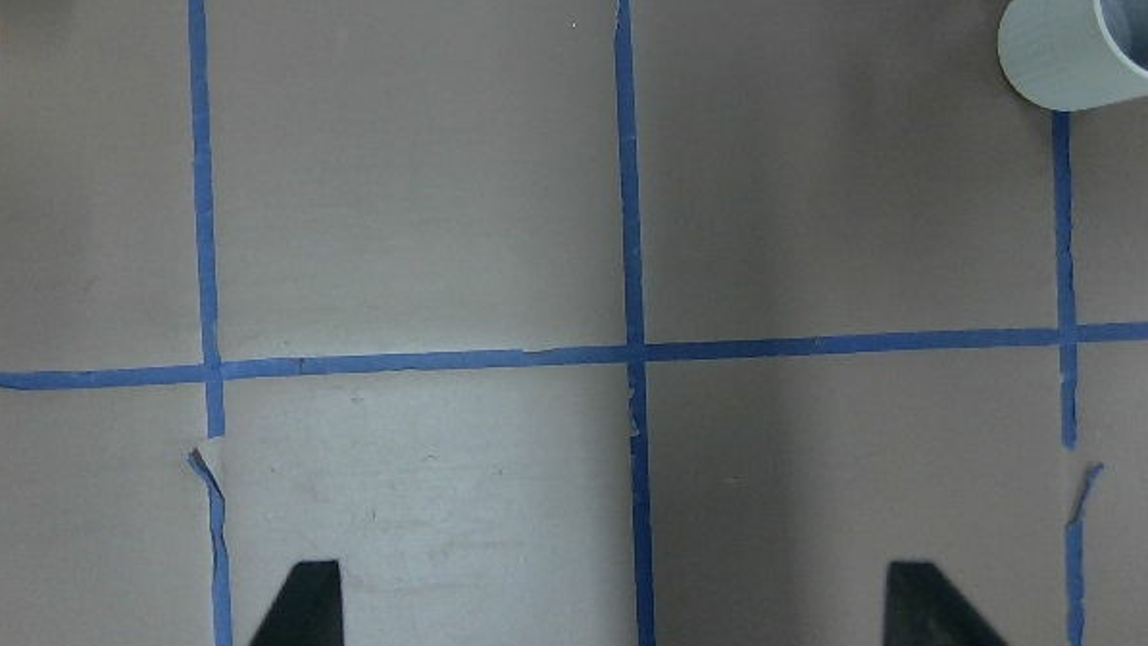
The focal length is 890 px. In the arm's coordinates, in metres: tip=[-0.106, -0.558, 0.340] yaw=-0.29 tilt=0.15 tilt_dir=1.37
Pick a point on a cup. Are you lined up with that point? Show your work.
Cup: pixel (1073, 29)
Spot straight below the gripper: (575, 389)
Gap right in the image ≈ 0.237 m
Gap up in the image ≈ 0.172 m
Image right, in the arm's axes = (cos(yaw), sin(yaw)) = (cos(-0.29), sin(-0.29)) = (0.958, -0.286)
Image up, in the arm's axes = (-sin(yaw), cos(yaw)) = (0.286, 0.958)
Move = gap right × image right + gap up × image up = 0.237 × (0.958, -0.286) + 0.172 × (0.286, 0.958) = (0.276, 0.097) m
Goal = tip + move = (-0.106, -0.558) + (0.276, 0.097) = (0.170, -0.461) m
Distance to move = √(0.276² + 0.097²) = 0.293 m
Lined up (within 0.02 m)? 0.293 ≥ 0.02, so no
